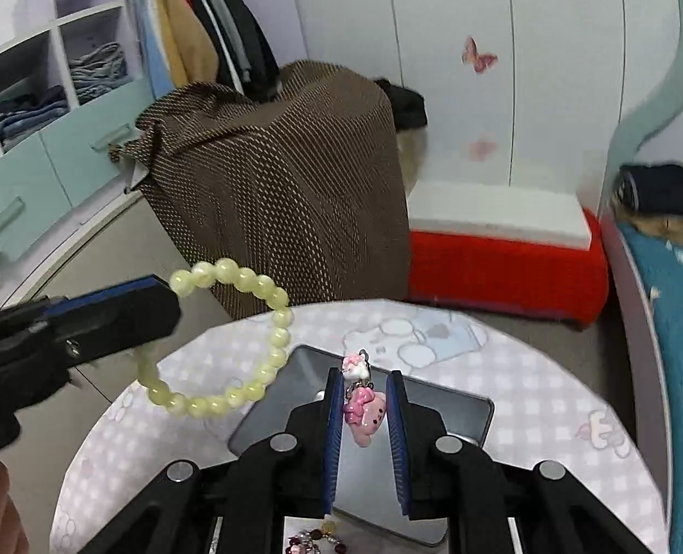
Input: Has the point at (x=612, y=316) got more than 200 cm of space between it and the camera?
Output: No.
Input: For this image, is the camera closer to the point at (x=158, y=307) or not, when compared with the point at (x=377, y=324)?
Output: Yes.
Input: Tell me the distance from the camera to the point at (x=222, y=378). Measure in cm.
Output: Approx. 31.7 cm.
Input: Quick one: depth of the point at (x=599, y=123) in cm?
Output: Approx. 81.8 cm.
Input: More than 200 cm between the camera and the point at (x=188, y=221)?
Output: No.
